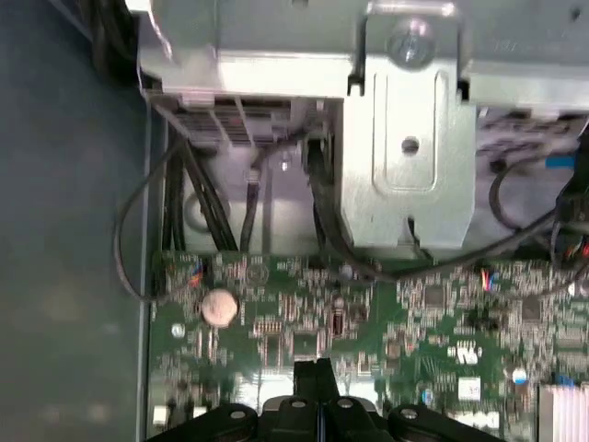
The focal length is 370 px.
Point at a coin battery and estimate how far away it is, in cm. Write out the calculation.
Pixel: (218, 307)
Edge pixels: (209, 324), (229, 290)
Size in pixels = √((229 - 209)² + (324 - 290)²) = 39 px
True size ≈ 2.2 cm
Distance = focal length · true size / size in pixels = 370 · 2.2 / 39 = 20.9 cm
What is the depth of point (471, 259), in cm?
20.2
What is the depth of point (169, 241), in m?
0.220
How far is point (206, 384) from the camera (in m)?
0.206
